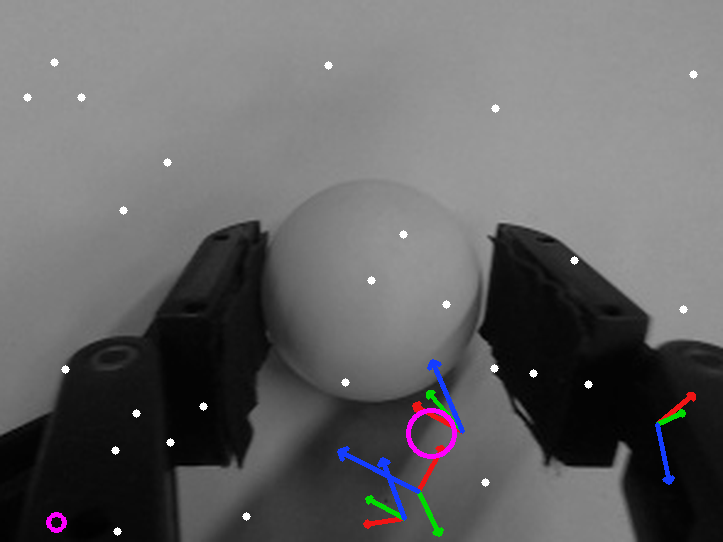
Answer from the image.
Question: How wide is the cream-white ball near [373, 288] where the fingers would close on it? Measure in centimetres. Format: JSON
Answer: {"answer_cm": 3.4}

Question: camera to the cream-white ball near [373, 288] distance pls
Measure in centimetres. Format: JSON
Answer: {"answer_cm": 7.2}

